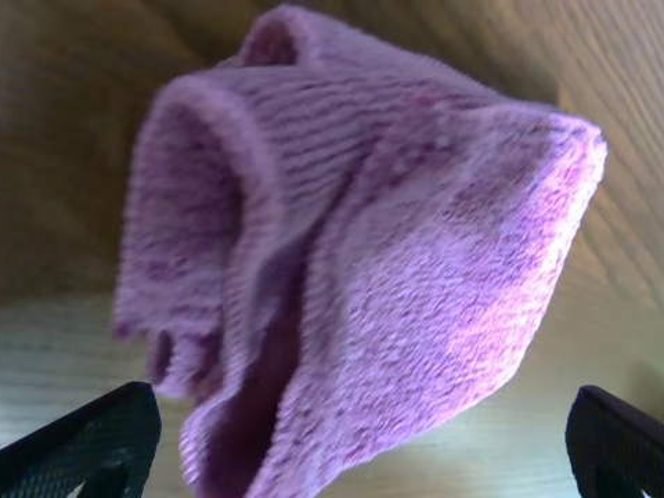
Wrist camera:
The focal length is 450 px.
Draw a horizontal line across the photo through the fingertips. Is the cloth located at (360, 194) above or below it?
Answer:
above
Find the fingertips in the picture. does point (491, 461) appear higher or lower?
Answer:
lower
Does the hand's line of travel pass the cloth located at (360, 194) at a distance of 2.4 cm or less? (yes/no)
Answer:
no
